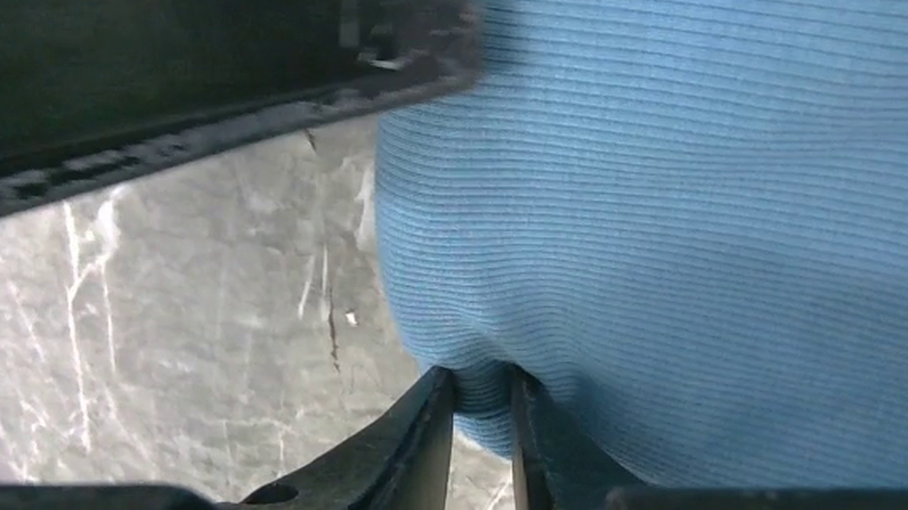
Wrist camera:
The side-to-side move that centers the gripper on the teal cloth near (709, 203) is 4.2 centimeters right.
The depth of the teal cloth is 11.2 centimeters.
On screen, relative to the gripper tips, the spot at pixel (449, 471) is lower.
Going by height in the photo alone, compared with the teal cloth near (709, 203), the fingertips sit lower.
